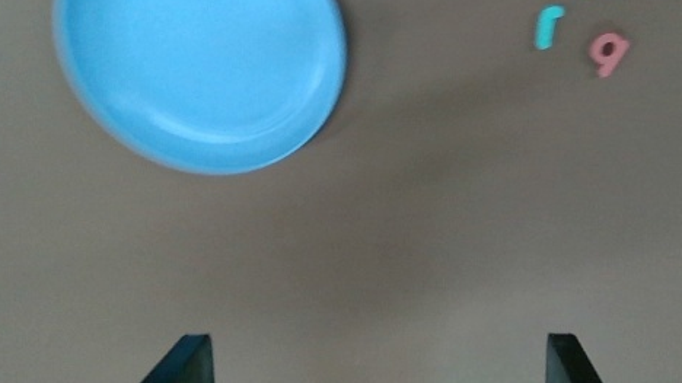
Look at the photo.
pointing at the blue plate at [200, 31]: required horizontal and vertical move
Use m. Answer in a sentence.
Correction is 0.149m to the left and 0.115m up.
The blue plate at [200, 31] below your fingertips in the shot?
No.
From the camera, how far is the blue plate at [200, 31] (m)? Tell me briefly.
Around 0.414m.
